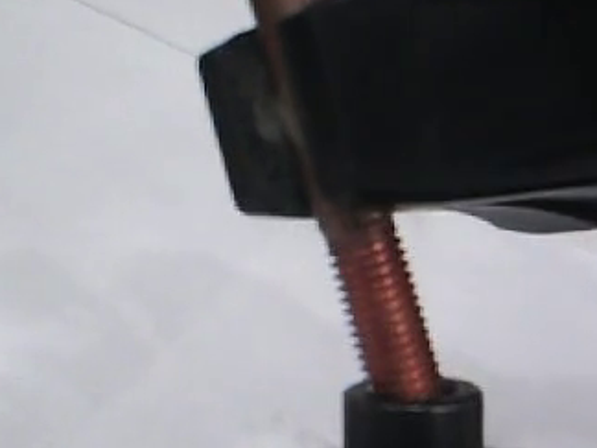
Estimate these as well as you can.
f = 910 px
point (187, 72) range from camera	28.2in
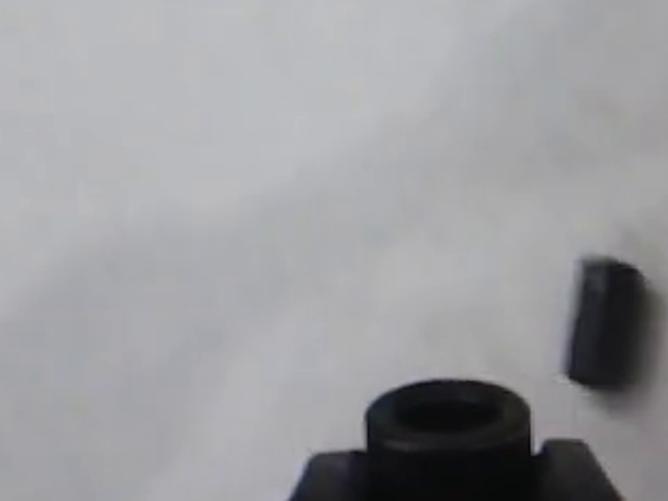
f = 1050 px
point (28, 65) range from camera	22.2in
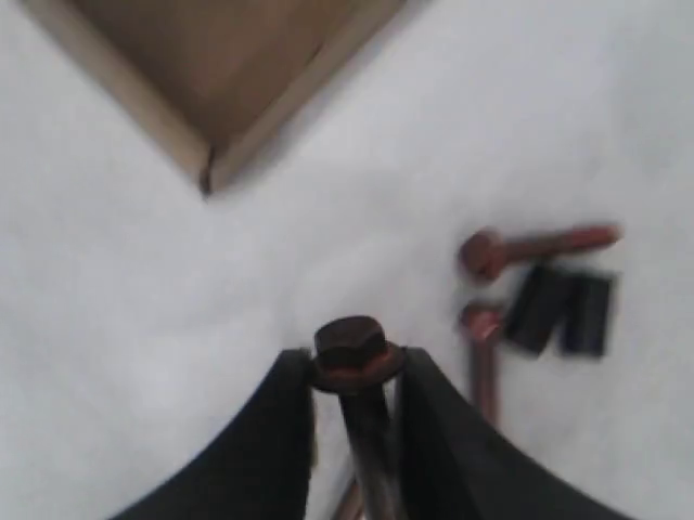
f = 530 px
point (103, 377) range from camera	7.4in
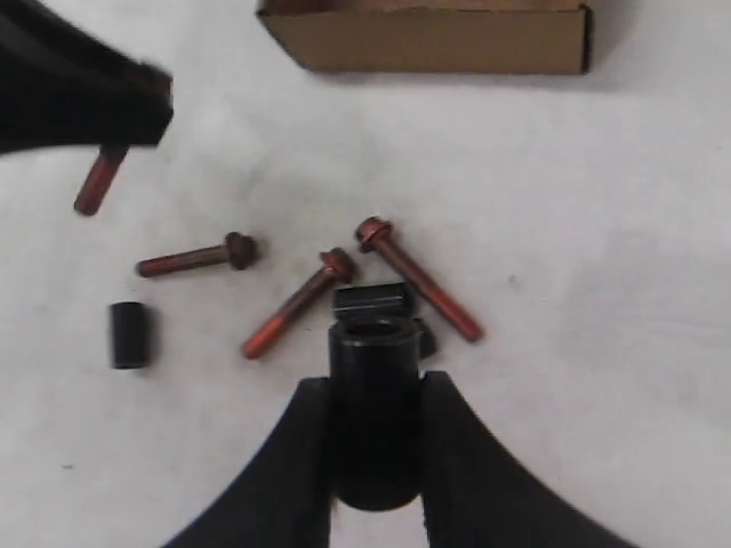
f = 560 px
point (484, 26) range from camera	8.9in
